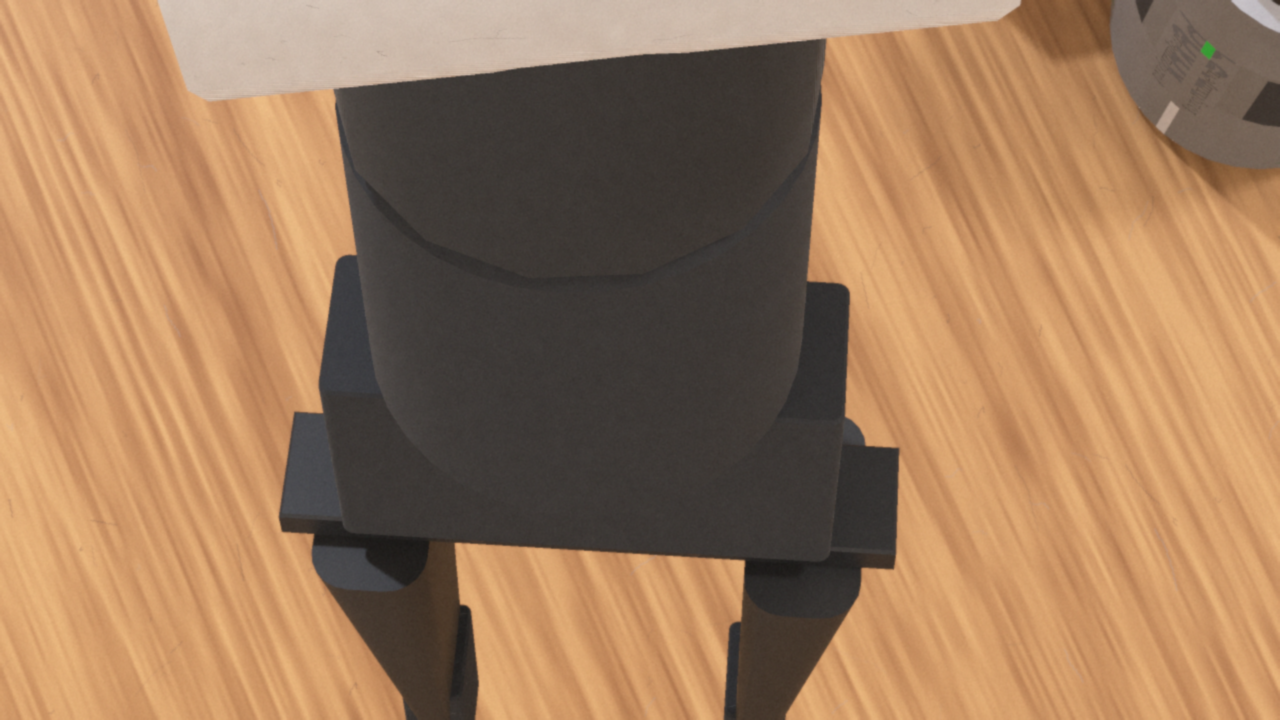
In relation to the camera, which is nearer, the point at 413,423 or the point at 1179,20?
the point at 413,423

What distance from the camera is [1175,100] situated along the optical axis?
2.449 ft

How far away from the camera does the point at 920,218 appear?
0.774 metres

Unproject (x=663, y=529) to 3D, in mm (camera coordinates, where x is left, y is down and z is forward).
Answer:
(-4, 26, 469)

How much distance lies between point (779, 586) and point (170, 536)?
312mm

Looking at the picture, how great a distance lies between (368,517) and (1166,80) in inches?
13.00

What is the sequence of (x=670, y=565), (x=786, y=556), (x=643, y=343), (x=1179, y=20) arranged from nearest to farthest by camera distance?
(x=643, y=343), (x=786, y=556), (x=1179, y=20), (x=670, y=565)

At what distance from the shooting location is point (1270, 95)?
71.0 cm

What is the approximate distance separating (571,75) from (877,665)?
432 mm

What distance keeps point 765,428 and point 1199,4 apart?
0.292m

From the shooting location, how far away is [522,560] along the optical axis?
758 millimetres

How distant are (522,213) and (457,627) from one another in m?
0.190

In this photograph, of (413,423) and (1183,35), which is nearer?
(413,423)

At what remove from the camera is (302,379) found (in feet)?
2.517

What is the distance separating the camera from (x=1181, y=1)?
69.8 cm

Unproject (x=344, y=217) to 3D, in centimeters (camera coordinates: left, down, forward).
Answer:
(7.5, -3.6, 77.5)

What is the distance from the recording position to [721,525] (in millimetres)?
467

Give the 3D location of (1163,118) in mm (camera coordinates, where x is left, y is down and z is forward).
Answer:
(-130, -60, 763)

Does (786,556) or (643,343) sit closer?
(643,343)

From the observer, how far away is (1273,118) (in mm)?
726

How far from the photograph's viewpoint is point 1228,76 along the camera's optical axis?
0.709 metres

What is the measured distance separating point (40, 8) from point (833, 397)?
0.402 m

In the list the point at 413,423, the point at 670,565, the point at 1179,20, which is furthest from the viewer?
the point at 670,565
